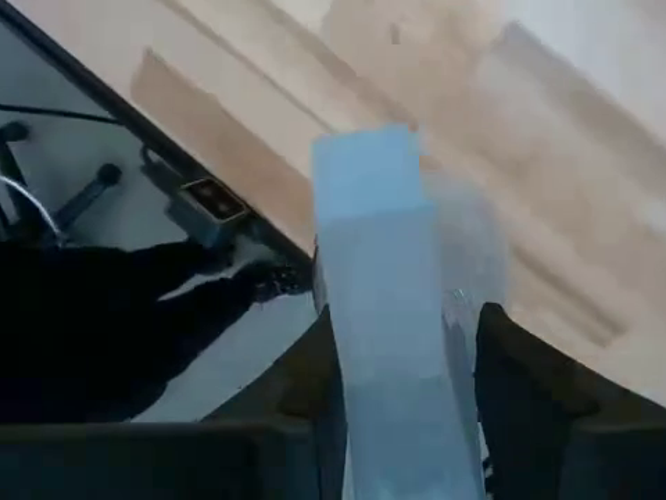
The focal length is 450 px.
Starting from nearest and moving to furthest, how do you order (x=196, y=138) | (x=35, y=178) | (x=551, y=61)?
(x=551, y=61) → (x=196, y=138) → (x=35, y=178)

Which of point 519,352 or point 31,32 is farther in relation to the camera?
point 31,32

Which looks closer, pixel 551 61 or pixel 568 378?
pixel 568 378

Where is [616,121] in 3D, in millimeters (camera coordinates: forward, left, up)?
(274, -184, 83)

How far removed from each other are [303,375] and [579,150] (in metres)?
0.29

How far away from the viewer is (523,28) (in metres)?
0.28

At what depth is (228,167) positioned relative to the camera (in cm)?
38.6

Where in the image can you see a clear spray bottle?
[382,290]

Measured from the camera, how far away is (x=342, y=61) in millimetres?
328

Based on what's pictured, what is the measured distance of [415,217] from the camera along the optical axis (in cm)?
8.8

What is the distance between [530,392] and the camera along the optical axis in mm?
69

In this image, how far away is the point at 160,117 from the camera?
0.40 meters

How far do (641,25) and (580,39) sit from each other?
0.113 ft

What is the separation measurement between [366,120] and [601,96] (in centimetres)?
15.8

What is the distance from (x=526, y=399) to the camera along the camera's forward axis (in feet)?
0.23

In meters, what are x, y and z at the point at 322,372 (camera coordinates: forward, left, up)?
(0.070, 0.001, -0.019)

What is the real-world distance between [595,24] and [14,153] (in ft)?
5.58

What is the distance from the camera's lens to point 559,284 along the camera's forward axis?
0.32 meters
